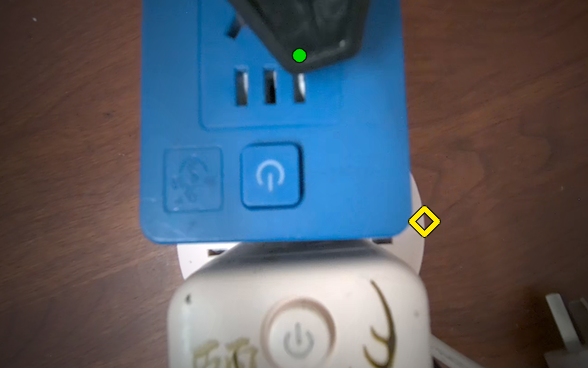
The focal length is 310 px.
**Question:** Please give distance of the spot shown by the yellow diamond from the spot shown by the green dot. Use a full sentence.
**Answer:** The estimated distance from the spot shown by the green dot to the spot shown by the yellow diamond is 10.8 centimeters.

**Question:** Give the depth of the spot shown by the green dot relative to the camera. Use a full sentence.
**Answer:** The distance between the lens and the spot shown by the green dot is 6.4 centimeters.

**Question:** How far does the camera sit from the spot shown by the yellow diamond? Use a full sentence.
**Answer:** The depth at the spot shown by the yellow diamond is 14.2 centimeters.

